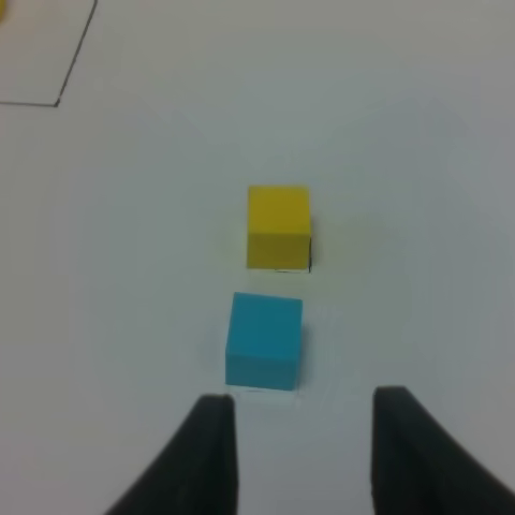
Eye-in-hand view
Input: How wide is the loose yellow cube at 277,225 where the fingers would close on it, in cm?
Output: 4.0 centimeters
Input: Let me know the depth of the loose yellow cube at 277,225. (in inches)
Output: 16.3 inches
